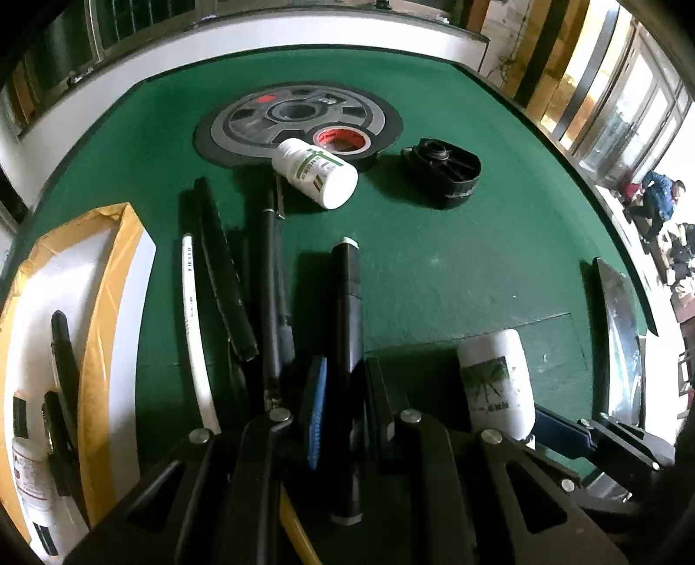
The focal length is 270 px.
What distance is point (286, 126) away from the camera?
223mm

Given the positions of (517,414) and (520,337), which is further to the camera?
(520,337)

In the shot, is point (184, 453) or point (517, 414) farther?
point (517, 414)

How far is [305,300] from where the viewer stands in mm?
144

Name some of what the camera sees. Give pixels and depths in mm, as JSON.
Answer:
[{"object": "tape roll", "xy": [342, 139], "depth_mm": 204}, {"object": "grey weight plate", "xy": [300, 117], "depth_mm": 234}, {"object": "black marker", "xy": [347, 296], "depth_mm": 133}, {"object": "green felt table", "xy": [434, 270], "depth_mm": 161}]

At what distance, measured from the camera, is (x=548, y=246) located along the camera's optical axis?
18.7 centimetres

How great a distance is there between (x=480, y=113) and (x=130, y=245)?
0.456 m

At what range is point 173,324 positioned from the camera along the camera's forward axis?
0.424ft

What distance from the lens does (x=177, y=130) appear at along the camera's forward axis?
0.224 m

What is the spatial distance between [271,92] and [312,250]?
0.270 meters

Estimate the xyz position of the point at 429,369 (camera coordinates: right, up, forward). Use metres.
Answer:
(0.045, -0.039, 0.133)

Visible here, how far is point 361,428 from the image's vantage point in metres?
0.104

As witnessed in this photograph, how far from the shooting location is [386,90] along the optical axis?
11.63 inches

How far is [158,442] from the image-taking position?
3.89 inches

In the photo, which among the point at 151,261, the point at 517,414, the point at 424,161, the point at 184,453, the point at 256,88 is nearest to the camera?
the point at 184,453

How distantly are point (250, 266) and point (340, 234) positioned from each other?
5.9 centimetres

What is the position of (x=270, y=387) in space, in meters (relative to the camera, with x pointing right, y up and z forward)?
(-0.033, -0.040, 0.109)

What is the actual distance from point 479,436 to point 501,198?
0.218 m
